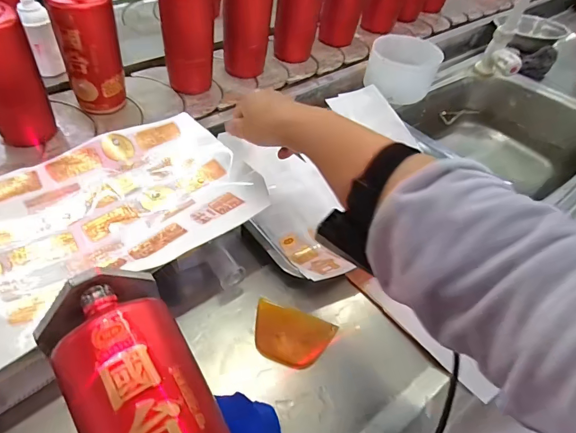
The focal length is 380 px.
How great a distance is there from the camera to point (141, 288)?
317 millimetres

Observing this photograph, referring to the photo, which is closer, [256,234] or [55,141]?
[256,234]

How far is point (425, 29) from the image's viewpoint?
98.3 centimetres

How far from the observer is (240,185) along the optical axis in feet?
1.493

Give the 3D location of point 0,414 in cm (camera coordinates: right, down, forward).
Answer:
(-25.2, 17.3, 31.0)

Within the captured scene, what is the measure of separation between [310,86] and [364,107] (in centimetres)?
10.6

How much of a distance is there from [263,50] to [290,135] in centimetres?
40.5

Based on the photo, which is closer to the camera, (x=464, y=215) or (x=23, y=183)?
(x=464, y=215)

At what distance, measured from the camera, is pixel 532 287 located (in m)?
0.216

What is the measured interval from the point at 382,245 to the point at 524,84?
2.737ft

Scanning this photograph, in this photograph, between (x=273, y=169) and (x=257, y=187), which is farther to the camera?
(x=273, y=169)

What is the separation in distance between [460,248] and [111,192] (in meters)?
0.370

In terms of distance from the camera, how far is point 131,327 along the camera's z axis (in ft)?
0.773

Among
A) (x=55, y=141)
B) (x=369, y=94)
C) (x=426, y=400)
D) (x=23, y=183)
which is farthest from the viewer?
(x=369, y=94)

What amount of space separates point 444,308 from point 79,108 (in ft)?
1.919

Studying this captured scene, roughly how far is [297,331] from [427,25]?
914 millimetres

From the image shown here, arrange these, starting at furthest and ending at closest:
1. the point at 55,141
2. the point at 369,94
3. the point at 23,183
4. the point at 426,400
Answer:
the point at 369,94
the point at 55,141
the point at 23,183
the point at 426,400

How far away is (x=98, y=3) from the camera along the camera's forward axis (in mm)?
487

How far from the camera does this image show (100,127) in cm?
56.4

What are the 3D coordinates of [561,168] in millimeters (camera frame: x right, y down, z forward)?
(592, -106, 899)

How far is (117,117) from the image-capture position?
588 mm

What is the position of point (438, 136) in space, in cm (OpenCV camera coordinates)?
(34.2, -18.6, 92.0)

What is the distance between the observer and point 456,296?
0.255 meters
